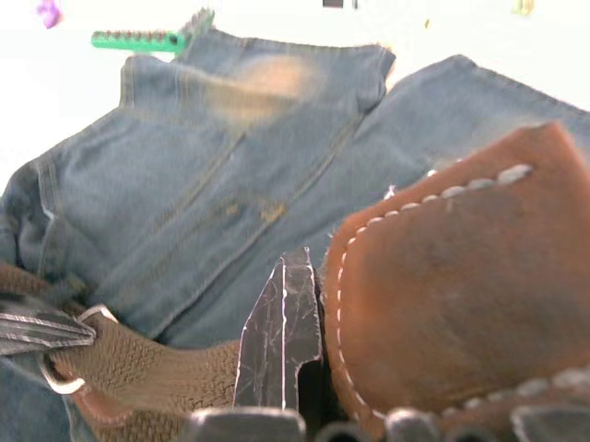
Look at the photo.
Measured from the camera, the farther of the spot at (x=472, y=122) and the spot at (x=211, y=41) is the spot at (x=211, y=41).
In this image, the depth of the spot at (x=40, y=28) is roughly 0.493 m.
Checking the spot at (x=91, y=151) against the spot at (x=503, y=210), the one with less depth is the spot at (x=503, y=210).
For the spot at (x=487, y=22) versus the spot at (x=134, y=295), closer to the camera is the spot at (x=134, y=295).
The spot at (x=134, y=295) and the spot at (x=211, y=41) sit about 0.346 m from each other.
